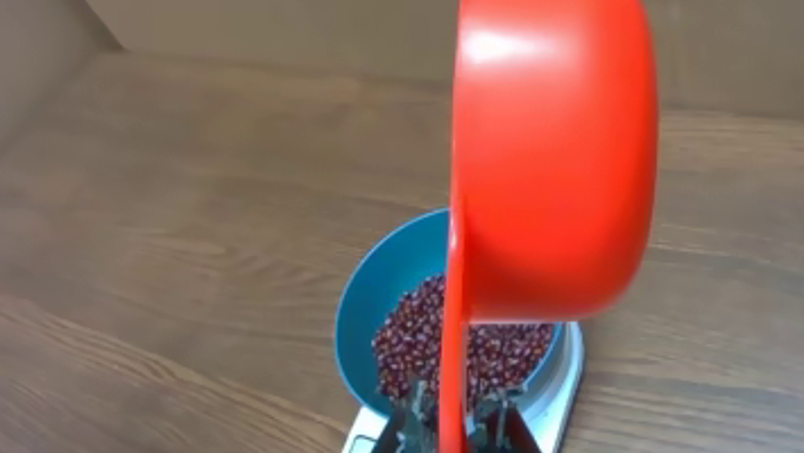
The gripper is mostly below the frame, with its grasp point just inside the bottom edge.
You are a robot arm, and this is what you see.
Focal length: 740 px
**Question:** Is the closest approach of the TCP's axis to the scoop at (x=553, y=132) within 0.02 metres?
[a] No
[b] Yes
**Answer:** a

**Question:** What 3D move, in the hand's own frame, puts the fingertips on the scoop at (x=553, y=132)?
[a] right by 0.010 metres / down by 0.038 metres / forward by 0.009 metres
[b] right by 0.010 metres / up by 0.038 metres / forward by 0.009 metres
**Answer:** b

